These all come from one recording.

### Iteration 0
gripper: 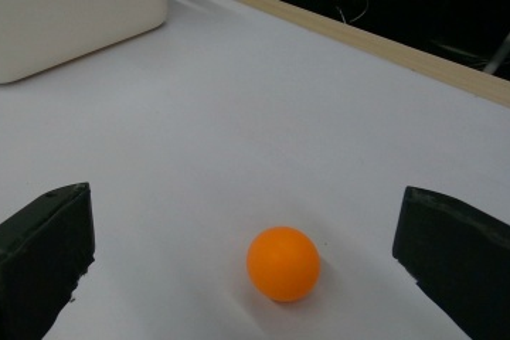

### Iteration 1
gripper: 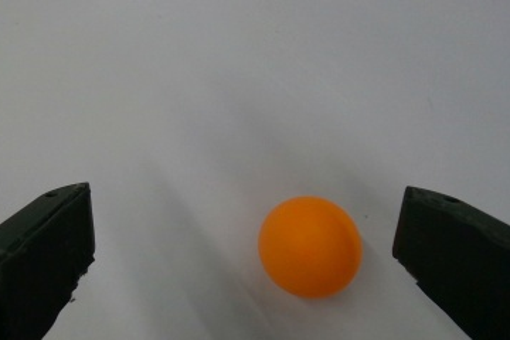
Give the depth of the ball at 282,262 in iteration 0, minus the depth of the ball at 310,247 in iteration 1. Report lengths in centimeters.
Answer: 4.6
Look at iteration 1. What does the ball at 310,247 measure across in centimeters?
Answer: 4.0
